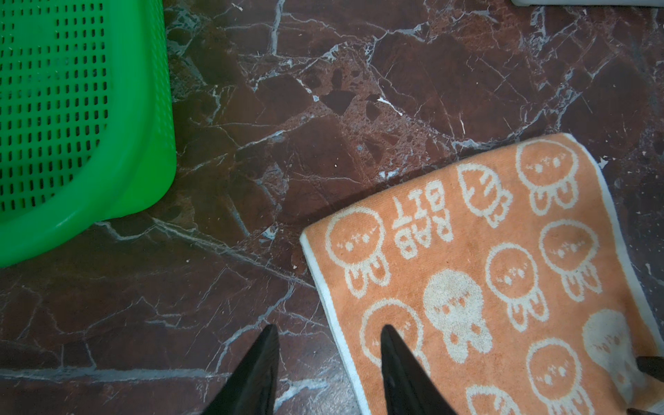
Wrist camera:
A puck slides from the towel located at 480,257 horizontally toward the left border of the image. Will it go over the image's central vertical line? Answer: Yes
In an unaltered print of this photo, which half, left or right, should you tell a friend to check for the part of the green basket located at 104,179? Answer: Left
